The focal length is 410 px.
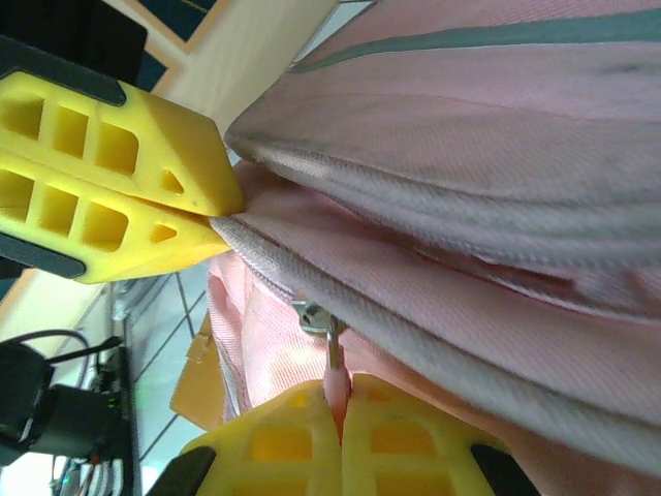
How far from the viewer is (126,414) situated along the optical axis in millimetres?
413

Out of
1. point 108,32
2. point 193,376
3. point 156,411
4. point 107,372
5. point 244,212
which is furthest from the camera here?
point 107,372

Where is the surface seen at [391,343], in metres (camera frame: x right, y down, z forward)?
(0.012, 0.017, 0.077)

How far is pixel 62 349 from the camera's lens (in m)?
0.679

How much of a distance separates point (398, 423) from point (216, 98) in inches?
24.93

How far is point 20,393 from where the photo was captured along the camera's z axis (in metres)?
0.349

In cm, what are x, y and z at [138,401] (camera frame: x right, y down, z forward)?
(-19.7, 15.3, 41.6)

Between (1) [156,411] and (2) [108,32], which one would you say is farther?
(1) [156,411]

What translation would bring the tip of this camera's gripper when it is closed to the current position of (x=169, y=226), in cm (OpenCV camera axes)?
(-4.3, -4.1, 1.2)

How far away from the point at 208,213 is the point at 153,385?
0.369 m

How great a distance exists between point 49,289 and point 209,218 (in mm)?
683

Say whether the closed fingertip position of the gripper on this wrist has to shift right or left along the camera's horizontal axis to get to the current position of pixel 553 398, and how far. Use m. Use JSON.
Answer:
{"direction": "right", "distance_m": 0.034}

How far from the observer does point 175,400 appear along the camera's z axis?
331mm

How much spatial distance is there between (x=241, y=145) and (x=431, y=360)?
9.3cm

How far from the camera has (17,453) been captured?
1.142 ft

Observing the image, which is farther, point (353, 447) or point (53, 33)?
point (53, 33)

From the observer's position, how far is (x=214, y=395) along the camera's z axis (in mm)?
301

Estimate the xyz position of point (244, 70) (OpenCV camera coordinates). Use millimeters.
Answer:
(-130, -274, 613)

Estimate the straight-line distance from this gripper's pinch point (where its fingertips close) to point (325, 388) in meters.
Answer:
0.012

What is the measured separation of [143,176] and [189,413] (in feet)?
0.863

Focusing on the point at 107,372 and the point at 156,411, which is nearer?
the point at 156,411

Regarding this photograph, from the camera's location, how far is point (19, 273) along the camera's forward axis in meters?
0.146

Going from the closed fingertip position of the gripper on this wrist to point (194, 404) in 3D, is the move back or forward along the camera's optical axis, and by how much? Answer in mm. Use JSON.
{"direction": "forward", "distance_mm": 220}

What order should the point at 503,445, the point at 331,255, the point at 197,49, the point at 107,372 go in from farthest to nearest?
the point at 197,49
the point at 107,372
the point at 331,255
the point at 503,445

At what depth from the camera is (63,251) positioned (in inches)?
4.11

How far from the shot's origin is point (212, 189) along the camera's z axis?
10.6 centimetres

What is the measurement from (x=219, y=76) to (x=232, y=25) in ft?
0.240
